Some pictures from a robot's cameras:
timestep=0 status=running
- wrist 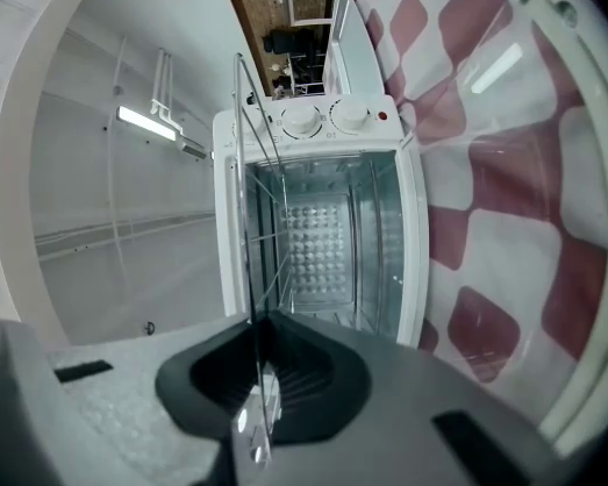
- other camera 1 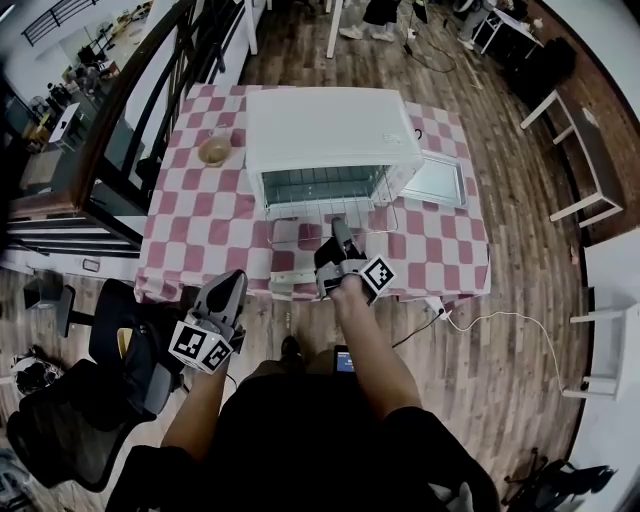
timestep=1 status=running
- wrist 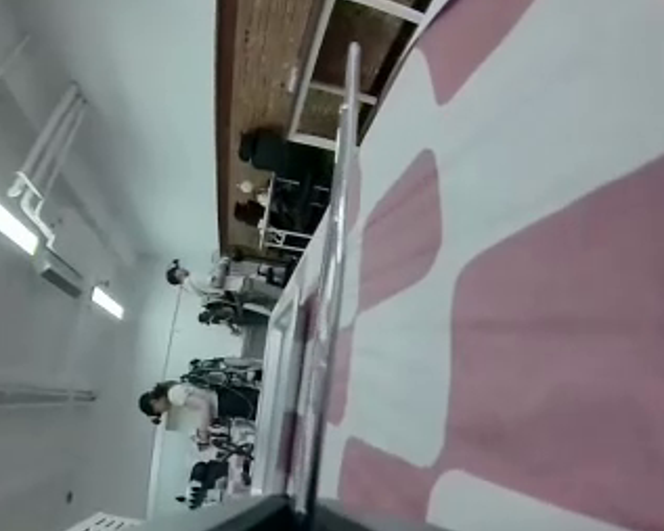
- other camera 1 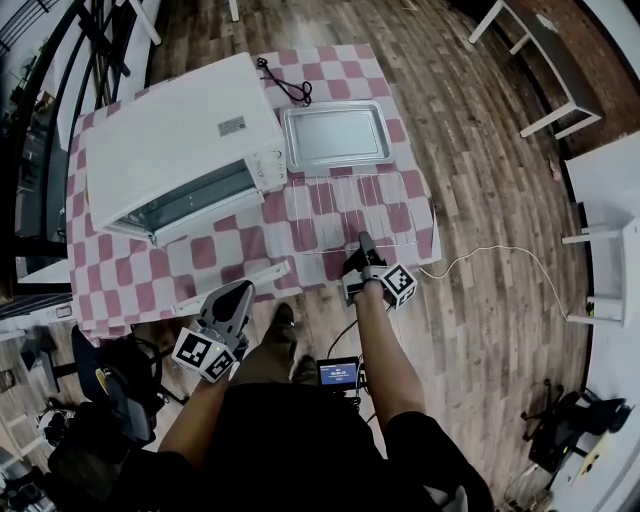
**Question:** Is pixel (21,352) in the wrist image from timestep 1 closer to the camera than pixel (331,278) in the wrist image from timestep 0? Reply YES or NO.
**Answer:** NO.

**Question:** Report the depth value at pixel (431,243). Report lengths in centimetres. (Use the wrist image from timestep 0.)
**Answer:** 20.0

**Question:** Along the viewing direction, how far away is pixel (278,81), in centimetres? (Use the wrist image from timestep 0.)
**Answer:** 272.4

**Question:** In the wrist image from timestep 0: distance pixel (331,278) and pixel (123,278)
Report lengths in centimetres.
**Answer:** 289.4

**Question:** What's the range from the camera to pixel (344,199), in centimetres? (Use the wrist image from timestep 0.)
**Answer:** 43.9

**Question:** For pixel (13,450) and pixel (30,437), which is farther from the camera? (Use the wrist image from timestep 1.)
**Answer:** pixel (30,437)

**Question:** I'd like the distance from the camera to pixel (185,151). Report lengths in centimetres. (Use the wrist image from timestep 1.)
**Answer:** 321.1

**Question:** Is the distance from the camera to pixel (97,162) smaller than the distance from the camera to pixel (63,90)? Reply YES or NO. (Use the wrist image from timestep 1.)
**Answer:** NO.

